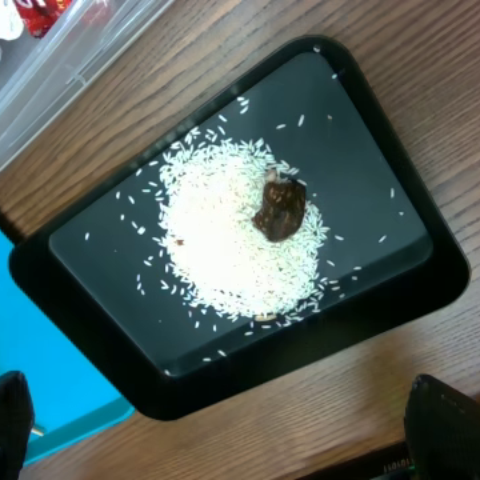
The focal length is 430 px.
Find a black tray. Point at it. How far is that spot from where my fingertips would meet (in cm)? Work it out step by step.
Where the fingertips would meet: at (215, 397), depth ~ 9.5 cm
Black tray: at (130, 328), depth ~ 37.2 cm
Forward = object depth - fingertip depth = 37.2 - 9.5 = 27.7 cm
Right of the fingertips ~ -7.4 cm
Down from the fingertips ~ 4.3 cm
Distance = sqrt(forward**2 + right**2 + down**2) = sqrt(27.7**2 + (-7.4)**2 + 4.3**2) = 29.0 cm
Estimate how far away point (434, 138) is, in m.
0.27
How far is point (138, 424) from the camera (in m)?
0.43
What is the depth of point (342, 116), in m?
0.27
